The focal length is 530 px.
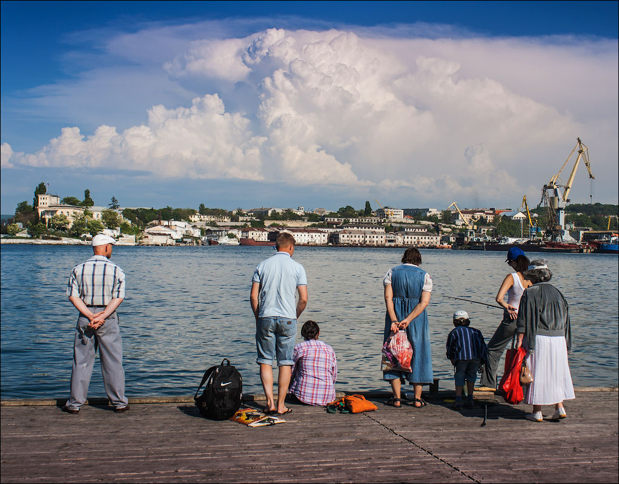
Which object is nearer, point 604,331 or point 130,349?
point 130,349

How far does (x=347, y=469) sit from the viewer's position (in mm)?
4484

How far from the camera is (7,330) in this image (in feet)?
66.6

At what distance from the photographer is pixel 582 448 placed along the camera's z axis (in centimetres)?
509

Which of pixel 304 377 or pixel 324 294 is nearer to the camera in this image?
pixel 304 377

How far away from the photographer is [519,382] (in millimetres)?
5820

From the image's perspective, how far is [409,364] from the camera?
6410mm

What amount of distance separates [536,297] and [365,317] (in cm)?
1742

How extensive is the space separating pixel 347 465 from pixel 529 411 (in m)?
3.02

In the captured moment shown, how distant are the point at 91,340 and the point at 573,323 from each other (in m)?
23.1

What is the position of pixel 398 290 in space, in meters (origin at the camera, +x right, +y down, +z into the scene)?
(1.09, 0.59, 6.48)

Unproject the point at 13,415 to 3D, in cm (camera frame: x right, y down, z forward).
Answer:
(-322, 189, 579)

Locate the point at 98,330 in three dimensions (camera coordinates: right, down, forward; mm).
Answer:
(-2382, 1001, 6012)

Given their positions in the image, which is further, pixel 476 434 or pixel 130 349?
pixel 130 349

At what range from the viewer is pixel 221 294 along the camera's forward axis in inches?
1345

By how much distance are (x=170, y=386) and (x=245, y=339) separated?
631 centimetres

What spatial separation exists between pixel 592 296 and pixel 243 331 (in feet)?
93.5

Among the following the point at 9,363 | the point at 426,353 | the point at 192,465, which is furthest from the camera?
the point at 9,363

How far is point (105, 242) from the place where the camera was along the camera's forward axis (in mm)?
6238

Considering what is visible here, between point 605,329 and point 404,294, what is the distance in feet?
65.2

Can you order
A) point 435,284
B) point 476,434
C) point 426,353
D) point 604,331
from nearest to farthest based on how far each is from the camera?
point 476,434
point 426,353
point 604,331
point 435,284

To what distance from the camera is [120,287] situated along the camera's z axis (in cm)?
611

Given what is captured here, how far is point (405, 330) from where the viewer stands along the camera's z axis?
650cm
